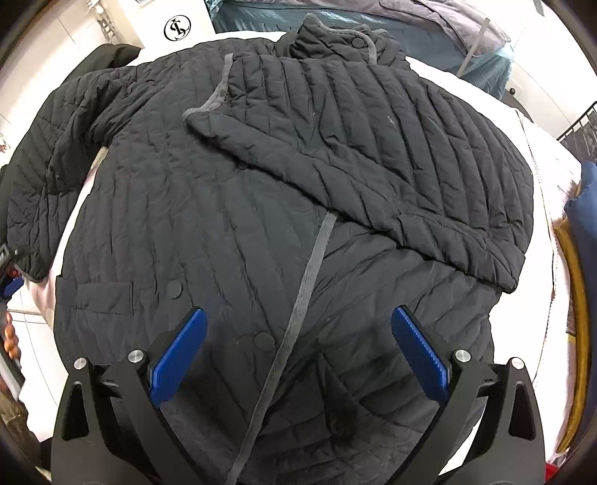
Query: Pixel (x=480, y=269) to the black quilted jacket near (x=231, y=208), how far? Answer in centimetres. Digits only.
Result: 22.2
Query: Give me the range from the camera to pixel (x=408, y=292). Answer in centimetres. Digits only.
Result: 16.0
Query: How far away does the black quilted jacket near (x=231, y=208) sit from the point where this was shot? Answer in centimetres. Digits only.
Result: 18.4
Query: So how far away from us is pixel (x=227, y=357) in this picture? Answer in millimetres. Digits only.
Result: 148
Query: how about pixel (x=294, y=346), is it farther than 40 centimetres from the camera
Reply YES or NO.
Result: NO
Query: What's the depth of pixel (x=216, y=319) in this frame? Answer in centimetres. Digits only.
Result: 15.6
